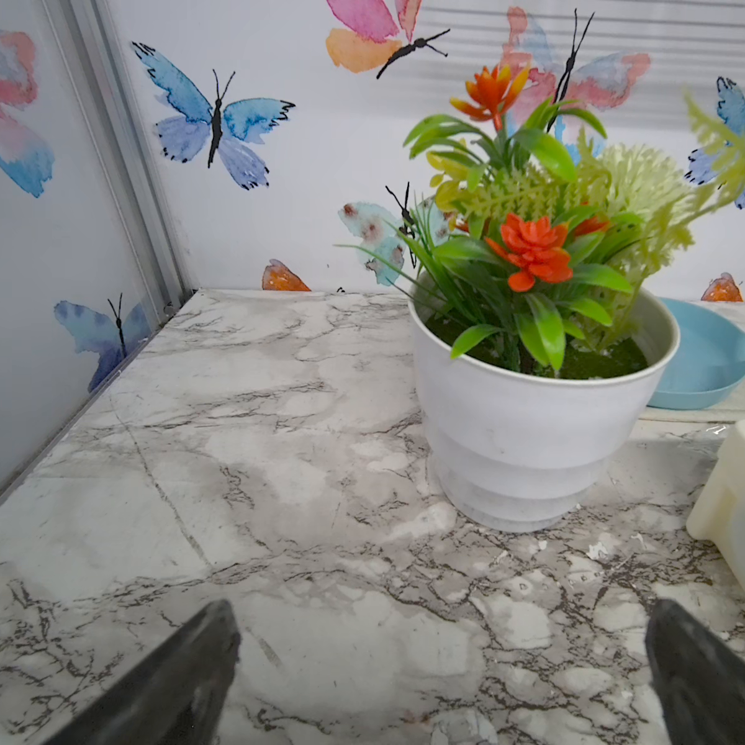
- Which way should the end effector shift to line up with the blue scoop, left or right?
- right
